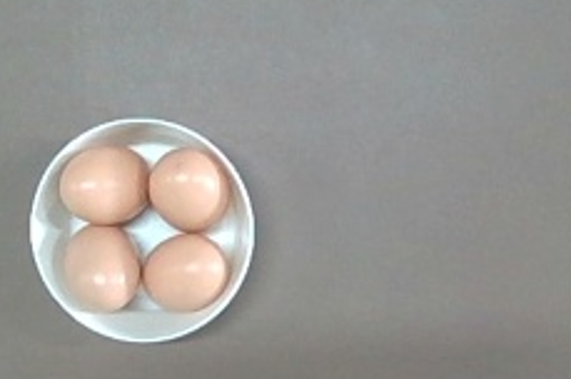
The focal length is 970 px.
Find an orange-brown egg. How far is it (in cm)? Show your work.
Position in the image: (98, 258)
Edge pixels: (102, 228), (102, 310)
Size in the image = 310 - 228 = 82 px
Real size ≈ 4.4 cm
Distance from the camera = focal length * real size / size in the image = 970 * 4.4 / 82 = 52.0 cm
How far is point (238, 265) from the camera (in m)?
0.522
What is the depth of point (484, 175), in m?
0.554
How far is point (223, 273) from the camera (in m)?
0.519
